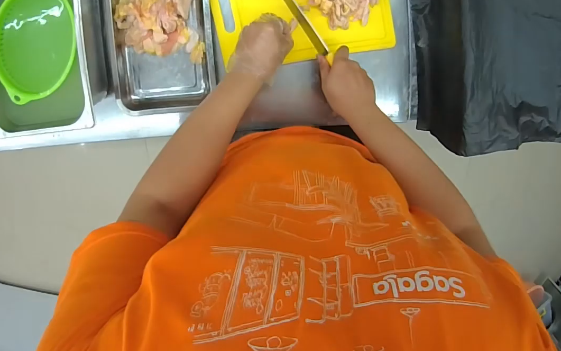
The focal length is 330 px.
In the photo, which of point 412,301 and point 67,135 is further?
point 67,135

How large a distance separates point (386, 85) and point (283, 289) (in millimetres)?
548

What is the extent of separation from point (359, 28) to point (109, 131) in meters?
0.57

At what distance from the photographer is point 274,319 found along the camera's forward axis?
0.20 meters

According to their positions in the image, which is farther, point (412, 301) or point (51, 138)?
point (51, 138)

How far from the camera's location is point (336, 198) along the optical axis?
0.33 m

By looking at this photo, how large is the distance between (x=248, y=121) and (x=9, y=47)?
1.724 feet

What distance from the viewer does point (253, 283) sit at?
22.0cm

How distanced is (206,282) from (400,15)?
2.055 ft

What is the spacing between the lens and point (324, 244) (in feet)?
0.89

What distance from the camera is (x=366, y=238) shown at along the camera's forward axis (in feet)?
0.90

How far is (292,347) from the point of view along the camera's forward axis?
18.6 centimetres

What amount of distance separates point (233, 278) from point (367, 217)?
147mm

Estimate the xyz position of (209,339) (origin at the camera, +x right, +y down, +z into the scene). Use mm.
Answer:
(-42, 107, 187)

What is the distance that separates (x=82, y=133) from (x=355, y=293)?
26.63 inches

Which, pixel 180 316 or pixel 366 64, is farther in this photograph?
pixel 366 64

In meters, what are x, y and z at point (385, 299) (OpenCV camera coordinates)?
(0.076, 0.088, 0.211)

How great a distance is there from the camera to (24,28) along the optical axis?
0.43m

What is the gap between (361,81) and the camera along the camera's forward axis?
527 millimetres

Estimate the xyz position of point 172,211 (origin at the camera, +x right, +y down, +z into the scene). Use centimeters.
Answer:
(-13.7, 4.8, 39.8)

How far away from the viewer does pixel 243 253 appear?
0.787ft
